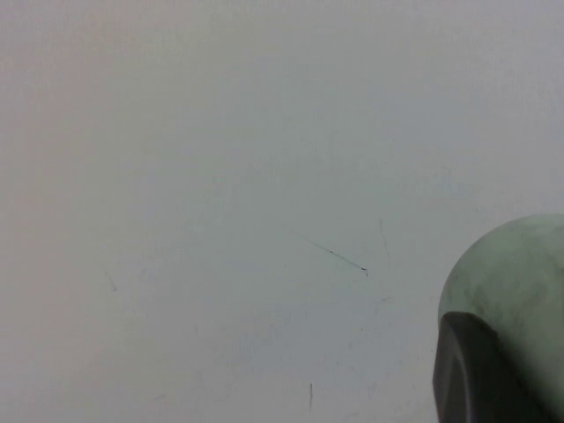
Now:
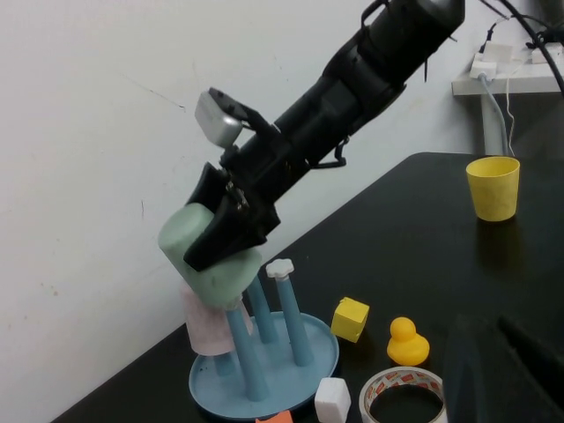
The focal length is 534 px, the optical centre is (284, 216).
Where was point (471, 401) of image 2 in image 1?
on the gripper
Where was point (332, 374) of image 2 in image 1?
out of view
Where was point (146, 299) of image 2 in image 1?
out of view
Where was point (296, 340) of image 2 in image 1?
out of view
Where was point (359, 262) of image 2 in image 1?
out of view
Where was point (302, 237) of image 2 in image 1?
out of view
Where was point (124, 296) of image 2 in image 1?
out of view
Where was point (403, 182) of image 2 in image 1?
out of view
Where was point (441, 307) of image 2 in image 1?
out of view
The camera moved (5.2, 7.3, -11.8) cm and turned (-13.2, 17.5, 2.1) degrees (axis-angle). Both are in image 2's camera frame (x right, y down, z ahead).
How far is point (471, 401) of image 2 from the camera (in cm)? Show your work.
Same point in image 1: it moves with the camera, so can't triangulate
Depth by eye ≈ 9.7 cm
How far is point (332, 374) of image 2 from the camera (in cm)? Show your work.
Same point in image 1: out of view, so can't triangulate
Depth by eye ≈ 60.9 cm
